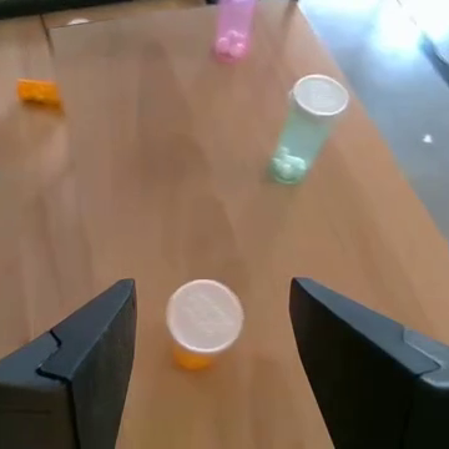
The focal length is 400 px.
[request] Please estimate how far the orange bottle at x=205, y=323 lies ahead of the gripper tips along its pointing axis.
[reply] 1.0 in.
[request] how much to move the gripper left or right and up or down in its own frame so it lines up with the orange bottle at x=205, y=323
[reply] 0.1 in left, then 1.1 in down.
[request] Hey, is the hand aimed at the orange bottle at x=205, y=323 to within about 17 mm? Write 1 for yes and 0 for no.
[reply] 0
